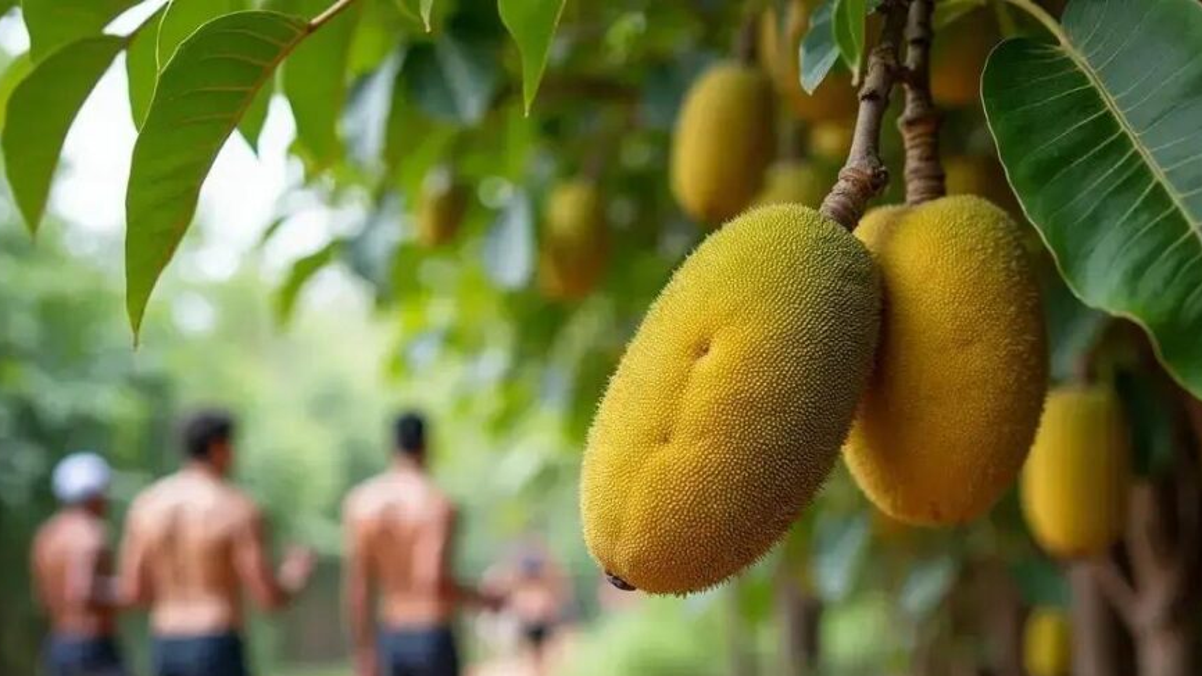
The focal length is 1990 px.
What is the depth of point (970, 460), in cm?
156.7
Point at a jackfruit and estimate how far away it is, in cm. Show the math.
Location: (729, 401)
Endpoints: (629, 583), (829, 220)
Span in pixels = √((829 - 629)² + (583 - 220)²) = 414 px
Real span ≈ 31.3 cm
Distance from the camera = focal length × real span / span in pixels = 1990 × 31.3 / 414 = 150.5 cm
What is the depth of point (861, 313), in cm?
153.3
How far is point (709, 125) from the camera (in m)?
2.171
